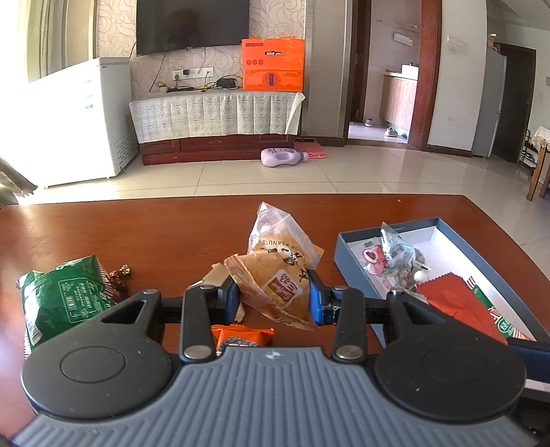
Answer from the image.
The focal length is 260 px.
The camera sees point (393,161) at a depth of 2.05 m.
The straight-line distance between point (65,220) and point (255,68) is 1.58 m.
The actual distance between point (393,161) and point (450,121) is close to 1.20 m.
